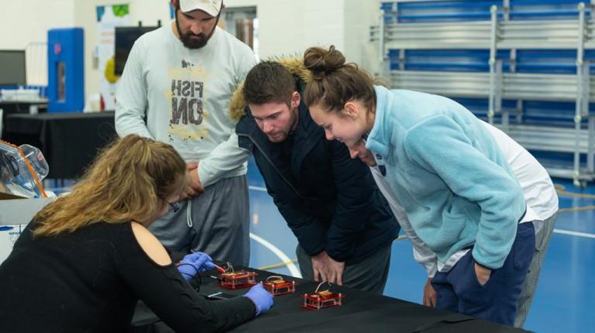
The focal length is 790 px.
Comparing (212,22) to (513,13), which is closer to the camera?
(212,22)

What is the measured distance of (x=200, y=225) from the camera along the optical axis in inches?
118

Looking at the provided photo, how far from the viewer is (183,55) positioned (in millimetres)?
2980

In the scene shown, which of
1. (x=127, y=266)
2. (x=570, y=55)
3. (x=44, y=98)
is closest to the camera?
(x=127, y=266)

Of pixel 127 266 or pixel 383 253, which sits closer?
pixel 127 266

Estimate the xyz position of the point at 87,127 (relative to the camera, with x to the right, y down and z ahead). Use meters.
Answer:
(-1.98, -0.37, 7.46)

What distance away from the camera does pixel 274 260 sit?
16.5 ft

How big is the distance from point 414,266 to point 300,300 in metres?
2.93

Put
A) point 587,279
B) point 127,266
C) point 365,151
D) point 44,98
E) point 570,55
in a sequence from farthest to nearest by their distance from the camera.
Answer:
point 44,98
point 570,55
point 587,279
point 365,151
point 127,266

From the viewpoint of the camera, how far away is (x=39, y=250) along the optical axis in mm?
1830

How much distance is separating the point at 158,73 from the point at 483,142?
138 centimetres

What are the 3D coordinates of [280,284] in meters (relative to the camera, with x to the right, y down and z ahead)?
(-0.05, 0.33, 2.20)

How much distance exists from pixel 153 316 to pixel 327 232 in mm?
746

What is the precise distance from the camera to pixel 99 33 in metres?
12.4

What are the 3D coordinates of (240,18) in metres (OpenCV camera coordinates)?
(-0.76, -1.98, 10.55)

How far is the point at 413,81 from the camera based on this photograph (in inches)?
348

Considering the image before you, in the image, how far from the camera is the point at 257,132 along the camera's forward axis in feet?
8.17

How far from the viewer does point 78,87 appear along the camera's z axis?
40.7ft

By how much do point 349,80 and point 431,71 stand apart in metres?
6.98

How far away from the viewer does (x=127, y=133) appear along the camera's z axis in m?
2.98

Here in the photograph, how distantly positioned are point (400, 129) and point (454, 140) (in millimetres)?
146

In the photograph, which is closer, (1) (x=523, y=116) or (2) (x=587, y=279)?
(2) (x=587, y=279)

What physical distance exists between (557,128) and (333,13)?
2.77 metres
